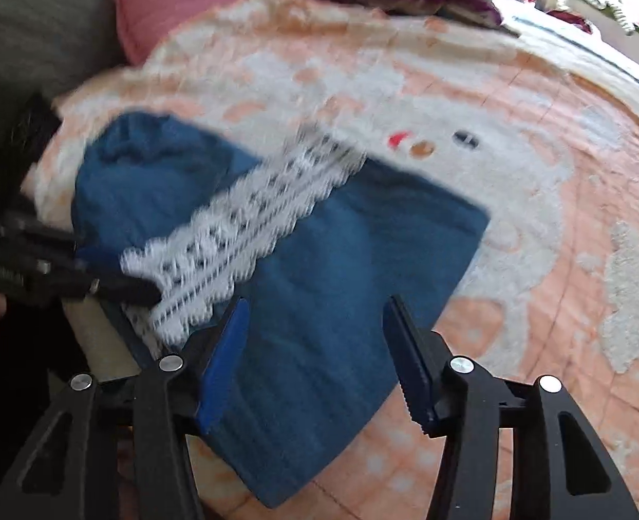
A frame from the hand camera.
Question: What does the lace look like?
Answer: It is a white openwork band with scalloped edges.

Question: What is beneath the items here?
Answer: They are lying on a soft, patterned blanket or bedspread in peach and white.

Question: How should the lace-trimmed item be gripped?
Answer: Pinch a fold of the plain fabric gently, keeping clear of the lace so it doesn't snag.

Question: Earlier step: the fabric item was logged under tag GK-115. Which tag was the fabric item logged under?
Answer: It was logged under tag GK-115.

Question: Given the surface at <179, 182> and the surface at <545, 343>, return the one closer to the camera. Format: JSON
Answer: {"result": "surface at <545, 343>"}

